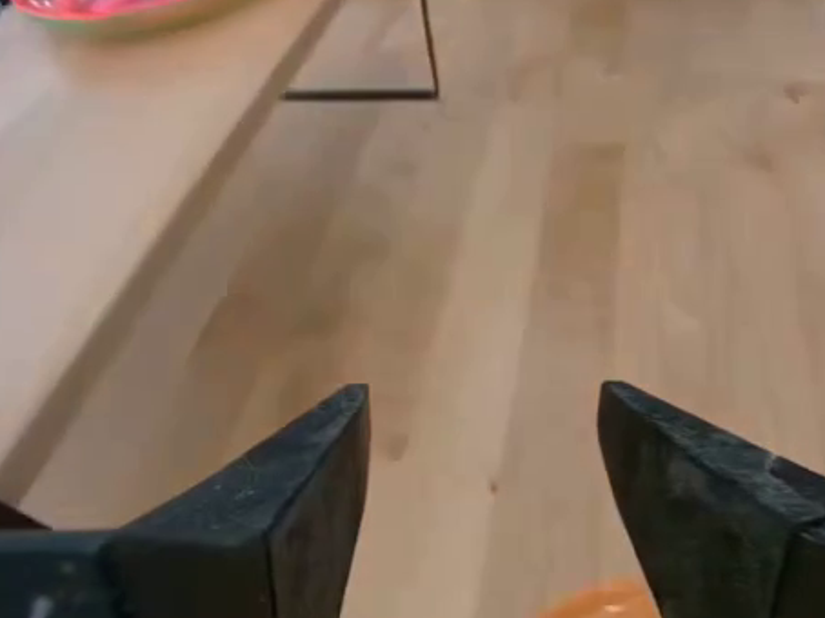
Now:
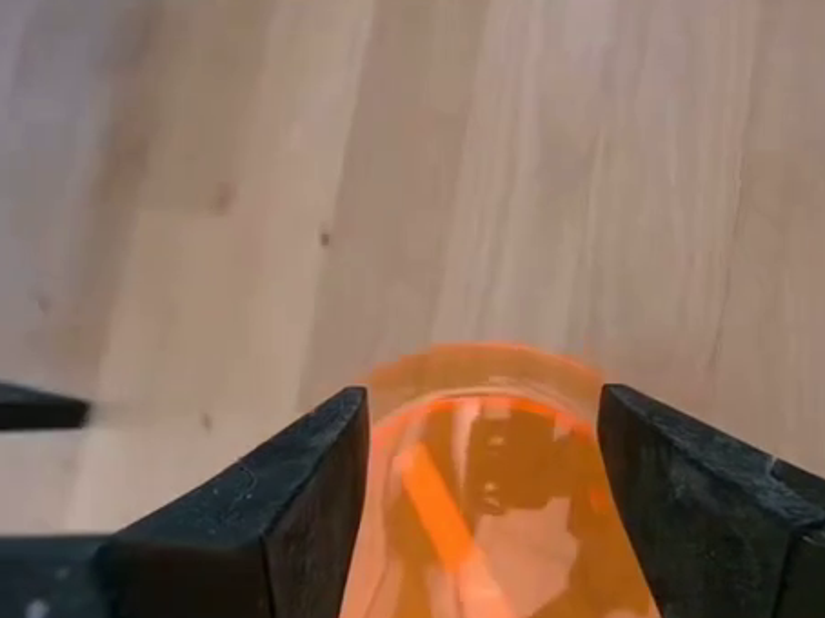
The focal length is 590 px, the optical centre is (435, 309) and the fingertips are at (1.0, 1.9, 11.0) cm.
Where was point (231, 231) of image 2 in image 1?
[406, 475]
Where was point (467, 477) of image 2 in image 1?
out of view
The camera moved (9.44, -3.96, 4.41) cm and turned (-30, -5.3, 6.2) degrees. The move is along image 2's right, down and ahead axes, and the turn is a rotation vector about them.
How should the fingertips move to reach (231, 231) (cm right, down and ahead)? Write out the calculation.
Same point in image 1: (406, 475)
Lens distortion: small
Without the rotation = (406, 475) rotated by (30, 5.3, -6.2) degrees = (463, 158)
Shift in x = 463 - 231 = 232 px
Pixels from centre = 463 - 435 = 28 px
Depth = (focal length × move right - pixels from centre × move ahead) / shift = (590 × 9.44 - 28 × 4.41) / 232 = (5569.6 - 123.48) / 232 = 5446.12 / 232 = 23.5 cm
Right of the camera = (x - centre x) × depth / focal length = (231 - 435) × 23.5 / 590 = -8.1 cm
Down from the camera = (y - centre y) × depth / focal length = (231 - 309) × 23.5 / 590 = -3.1 cm
Offset = (right, down, depth) - fingertips = (-8.1, -3.1, 23.5) - (1.0, 1.9, 11.0) = (-9.1, -5.0, 12.5) cm
Between the fingers? no
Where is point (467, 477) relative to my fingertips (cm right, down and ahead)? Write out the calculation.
Same point in image 1: out of view, so can't triangulate
Depth by eye ≈ 19.5 cm
Right of the camera = (x - centre x) × depth / focal length = (467 - 435) × 19.5 / 590 = 1.1 cm
Down from the camera = (y - centre y) × depth / focal length = (477 - 309) × 19.5 / 590 = 5.6 cm
Offset = (right, down, depth) - fingertips = (1.1, 5.6, 19.5) - (1.0, 1.9, 11.0) = (0.1, 3.7, 8.5) cm
Between the fingers? no
